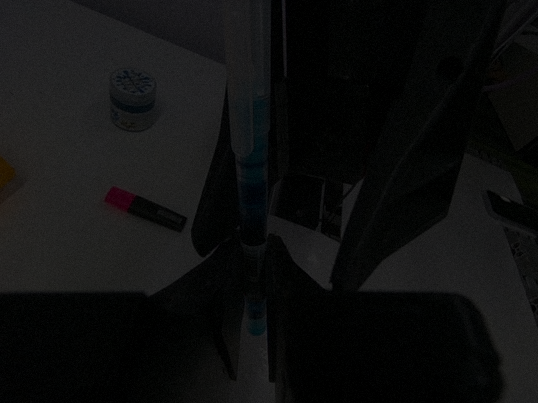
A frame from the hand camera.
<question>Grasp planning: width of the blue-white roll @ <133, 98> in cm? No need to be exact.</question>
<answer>6</answer>
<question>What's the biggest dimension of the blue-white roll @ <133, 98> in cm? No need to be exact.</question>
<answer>9</answer>
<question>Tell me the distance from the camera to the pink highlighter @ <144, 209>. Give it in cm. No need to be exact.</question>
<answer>42</answer>
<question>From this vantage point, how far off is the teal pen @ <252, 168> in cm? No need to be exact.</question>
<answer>10</answer>
